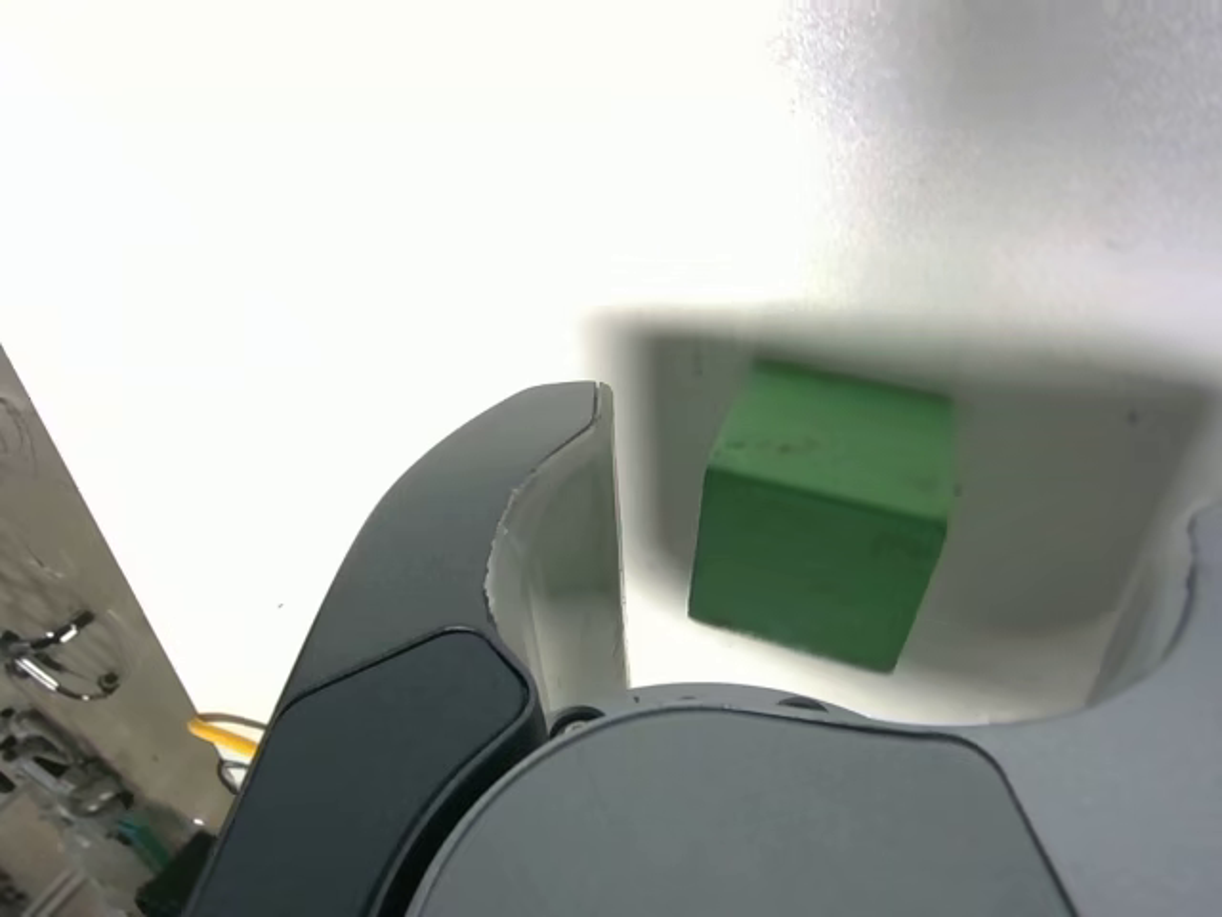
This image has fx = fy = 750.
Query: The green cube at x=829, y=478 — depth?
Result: I'd estimate 13 cm.
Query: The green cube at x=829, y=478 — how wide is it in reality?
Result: 4 cm or so.
